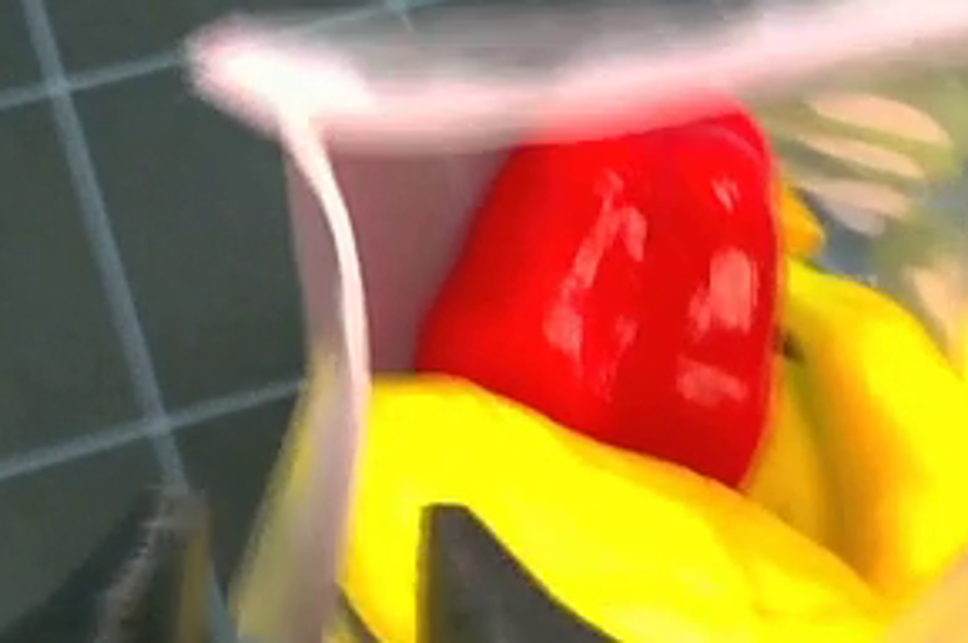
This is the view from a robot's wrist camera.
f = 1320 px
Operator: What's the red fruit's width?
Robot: 2.3 in.
